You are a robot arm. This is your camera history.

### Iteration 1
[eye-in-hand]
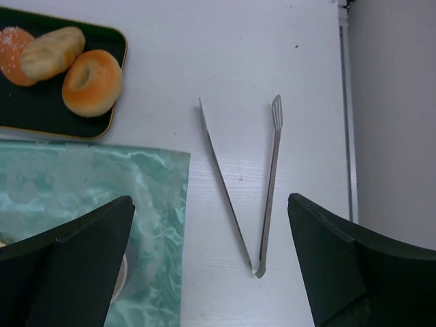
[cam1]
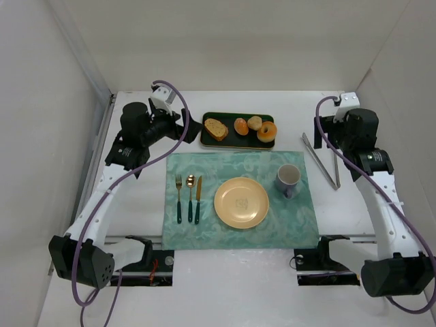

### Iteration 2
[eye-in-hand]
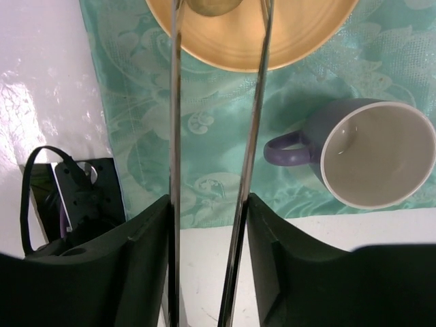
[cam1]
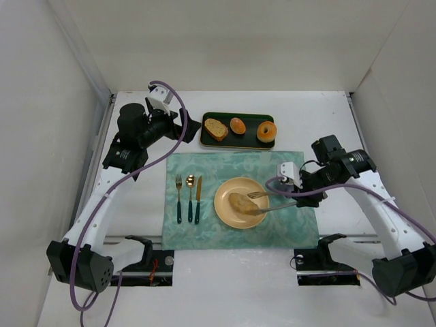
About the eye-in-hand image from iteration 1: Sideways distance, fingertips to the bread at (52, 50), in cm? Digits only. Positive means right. -20.0
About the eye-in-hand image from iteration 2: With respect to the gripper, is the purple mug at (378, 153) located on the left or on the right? right
